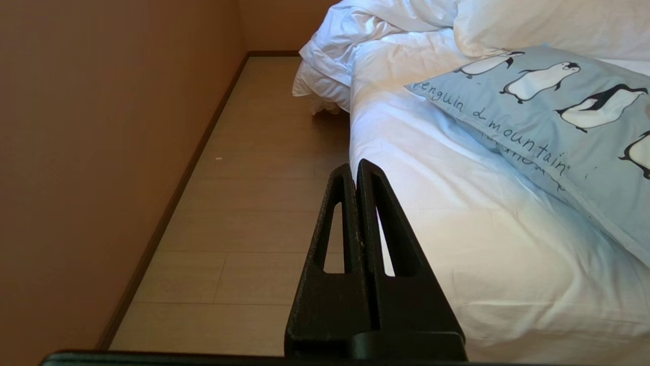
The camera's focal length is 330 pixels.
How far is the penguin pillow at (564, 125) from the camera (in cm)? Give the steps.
Actual size ≈ 23.5 cm
Edge pixels: (527, 177), (609, 64)
Size in the image = √((609 - 527)² + (177 - 64)²) = 140 px
Distance = focal length × actual size / size in the image = 330 × 23.5 / 140 = 55.4 cm
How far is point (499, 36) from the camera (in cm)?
100.7
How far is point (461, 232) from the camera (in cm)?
51.0
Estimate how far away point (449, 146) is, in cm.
66.7
